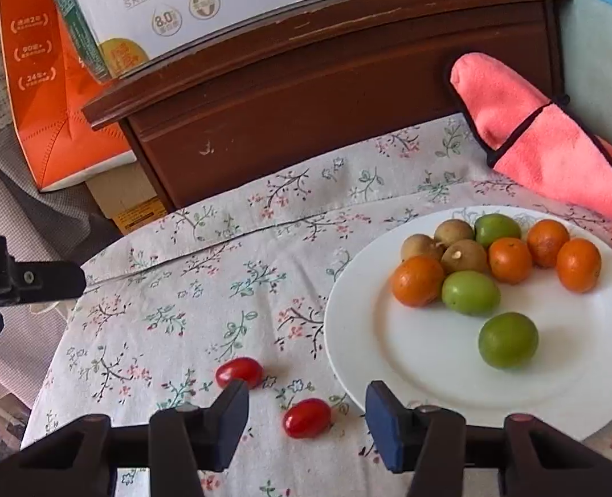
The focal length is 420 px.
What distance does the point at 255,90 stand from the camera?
1.228 ft

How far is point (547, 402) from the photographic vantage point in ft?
0.58

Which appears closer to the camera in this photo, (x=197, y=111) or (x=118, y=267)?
(x=197, y=111)

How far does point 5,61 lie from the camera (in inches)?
16.69

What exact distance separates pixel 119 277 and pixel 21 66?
0.34 metres

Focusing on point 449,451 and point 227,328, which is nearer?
point 449,451

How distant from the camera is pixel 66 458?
6.7 centimetres

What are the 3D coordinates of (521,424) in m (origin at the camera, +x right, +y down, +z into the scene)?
(0.047, 0.037, 0.077)

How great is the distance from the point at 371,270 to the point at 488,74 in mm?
218

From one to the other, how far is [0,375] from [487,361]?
2.219ft

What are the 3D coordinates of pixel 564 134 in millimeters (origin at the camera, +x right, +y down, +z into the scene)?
(223, -104, 312)

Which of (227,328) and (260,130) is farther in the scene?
(260,130)

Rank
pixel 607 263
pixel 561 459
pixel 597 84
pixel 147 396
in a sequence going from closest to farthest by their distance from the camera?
pixel 561 459
pixel 607 263
pixel 147 396
pixel 597 84

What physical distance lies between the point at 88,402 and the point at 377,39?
0.40 meters

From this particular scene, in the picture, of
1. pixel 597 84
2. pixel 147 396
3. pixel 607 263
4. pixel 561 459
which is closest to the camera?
pixel 561 459

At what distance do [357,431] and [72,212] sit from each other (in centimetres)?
51.8

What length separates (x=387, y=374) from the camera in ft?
0.71

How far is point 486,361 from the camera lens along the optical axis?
201mm

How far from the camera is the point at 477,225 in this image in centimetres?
27.5

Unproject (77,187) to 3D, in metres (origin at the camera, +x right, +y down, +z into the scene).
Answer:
(-0.324, -0.093, 0.542)

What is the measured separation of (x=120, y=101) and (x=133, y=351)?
0.745ft

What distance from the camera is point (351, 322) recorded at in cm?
25.4

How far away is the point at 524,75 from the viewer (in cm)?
37.3
